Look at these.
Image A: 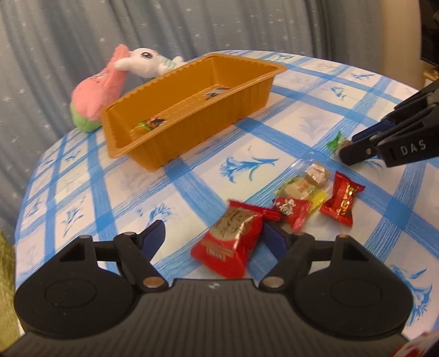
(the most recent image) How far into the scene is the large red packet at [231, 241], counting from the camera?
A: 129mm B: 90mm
A
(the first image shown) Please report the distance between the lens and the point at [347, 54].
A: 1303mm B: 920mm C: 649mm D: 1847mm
B
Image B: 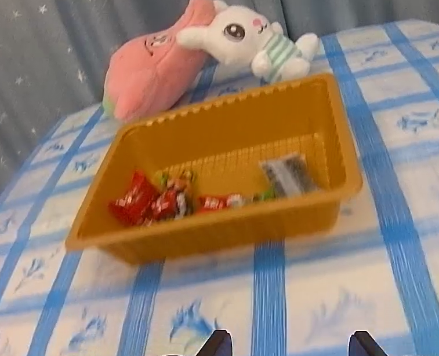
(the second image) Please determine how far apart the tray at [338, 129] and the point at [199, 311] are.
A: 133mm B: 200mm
B
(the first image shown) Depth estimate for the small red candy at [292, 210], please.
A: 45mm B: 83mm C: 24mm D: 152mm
D
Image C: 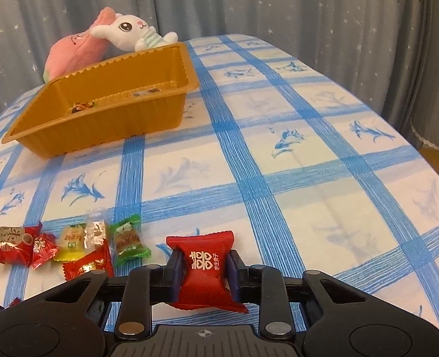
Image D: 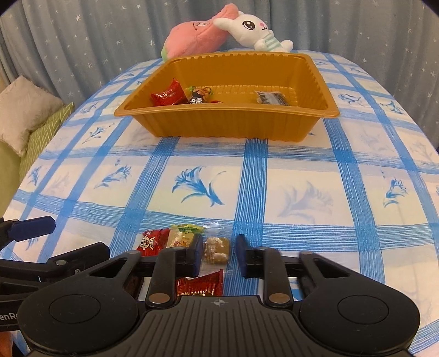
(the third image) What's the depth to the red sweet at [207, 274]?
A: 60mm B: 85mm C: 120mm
C
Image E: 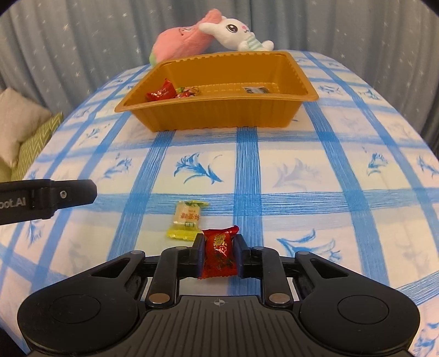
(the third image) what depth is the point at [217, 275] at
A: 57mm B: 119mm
B
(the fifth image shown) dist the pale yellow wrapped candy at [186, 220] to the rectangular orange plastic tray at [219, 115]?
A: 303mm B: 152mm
B
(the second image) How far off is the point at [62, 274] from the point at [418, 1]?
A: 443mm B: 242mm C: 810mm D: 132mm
C
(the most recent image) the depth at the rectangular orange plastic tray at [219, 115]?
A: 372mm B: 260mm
B
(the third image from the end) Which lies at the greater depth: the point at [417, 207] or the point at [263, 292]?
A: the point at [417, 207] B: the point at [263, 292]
A
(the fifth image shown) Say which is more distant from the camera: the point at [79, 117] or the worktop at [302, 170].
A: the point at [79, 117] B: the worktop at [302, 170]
A
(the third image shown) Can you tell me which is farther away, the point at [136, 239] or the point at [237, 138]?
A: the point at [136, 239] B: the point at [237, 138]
B
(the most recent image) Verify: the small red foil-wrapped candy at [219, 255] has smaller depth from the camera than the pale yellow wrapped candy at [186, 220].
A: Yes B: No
A
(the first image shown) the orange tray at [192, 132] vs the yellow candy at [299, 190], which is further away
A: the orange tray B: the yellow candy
A
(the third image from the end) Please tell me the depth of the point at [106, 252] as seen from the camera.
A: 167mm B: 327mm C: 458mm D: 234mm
A
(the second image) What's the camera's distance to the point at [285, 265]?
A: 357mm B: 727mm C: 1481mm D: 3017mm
A
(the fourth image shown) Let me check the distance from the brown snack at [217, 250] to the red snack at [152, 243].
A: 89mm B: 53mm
B
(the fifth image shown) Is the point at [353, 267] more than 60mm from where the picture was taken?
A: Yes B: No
A
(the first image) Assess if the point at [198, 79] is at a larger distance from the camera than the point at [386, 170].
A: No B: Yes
B
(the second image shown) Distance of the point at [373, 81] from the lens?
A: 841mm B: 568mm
B
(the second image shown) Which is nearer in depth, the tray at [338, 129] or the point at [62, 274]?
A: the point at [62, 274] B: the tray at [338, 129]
B
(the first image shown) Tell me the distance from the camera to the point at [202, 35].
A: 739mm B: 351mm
A
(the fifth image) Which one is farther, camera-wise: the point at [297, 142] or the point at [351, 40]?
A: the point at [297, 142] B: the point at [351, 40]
B
